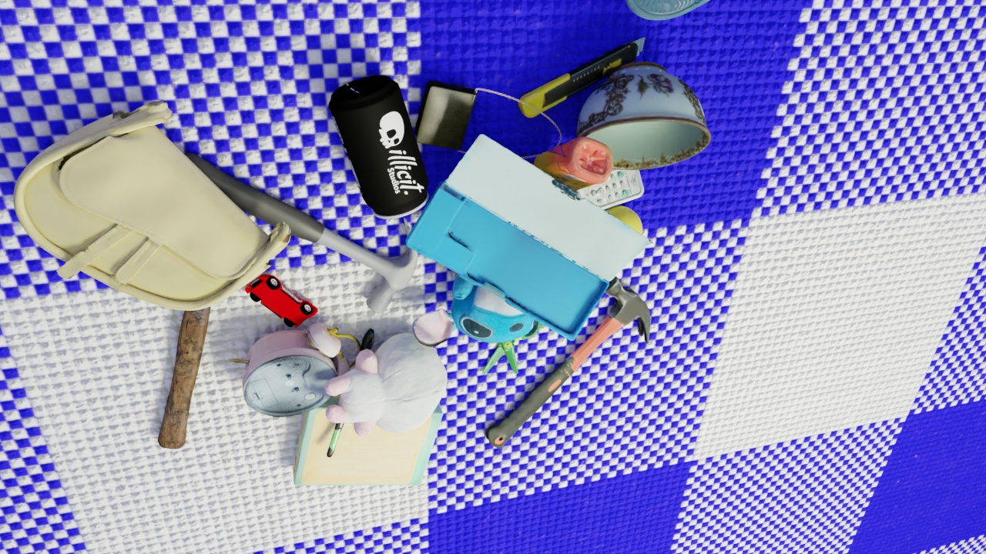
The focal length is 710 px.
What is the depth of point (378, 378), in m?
0.891
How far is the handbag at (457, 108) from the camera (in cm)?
84.9
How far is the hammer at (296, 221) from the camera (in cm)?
84.7
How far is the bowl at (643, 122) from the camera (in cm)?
85.1
